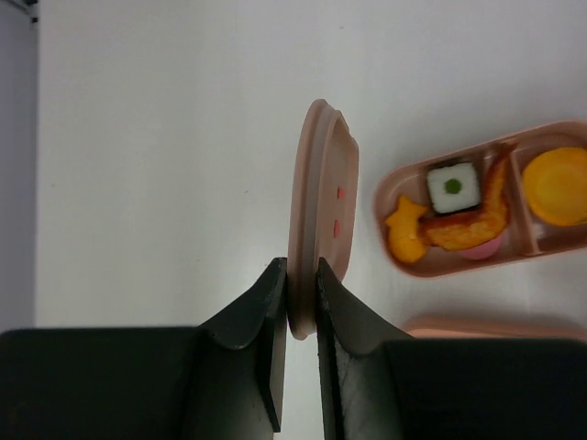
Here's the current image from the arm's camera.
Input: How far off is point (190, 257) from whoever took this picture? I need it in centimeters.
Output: 42.6 cm.
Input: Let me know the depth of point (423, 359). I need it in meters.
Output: 0.031 m.
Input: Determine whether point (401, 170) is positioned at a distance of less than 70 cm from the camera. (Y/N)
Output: Y.
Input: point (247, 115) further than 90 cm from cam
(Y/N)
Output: N.
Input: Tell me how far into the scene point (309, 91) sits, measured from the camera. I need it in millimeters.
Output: 383 mm.
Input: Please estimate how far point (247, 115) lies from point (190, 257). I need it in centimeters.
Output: 17.9 cm.
